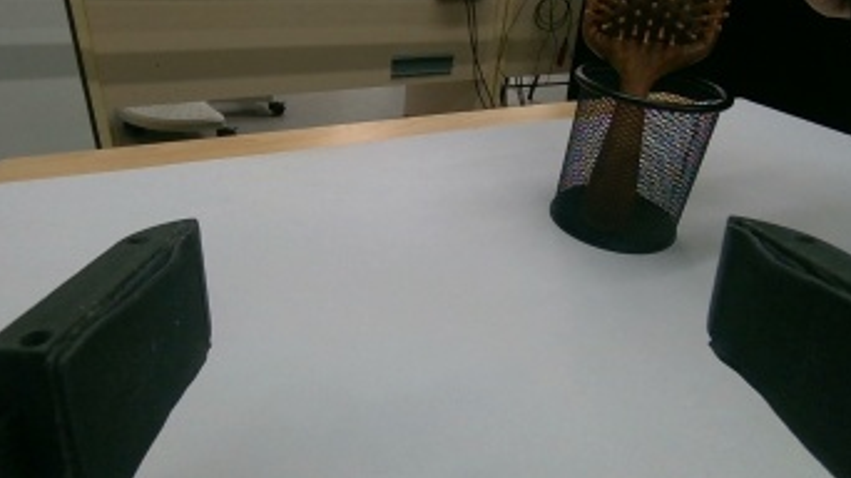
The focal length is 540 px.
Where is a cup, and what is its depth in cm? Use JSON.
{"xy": [638, 143], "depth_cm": 30.6}
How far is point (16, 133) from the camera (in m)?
1.217
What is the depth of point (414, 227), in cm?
34.7
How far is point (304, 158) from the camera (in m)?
0.428
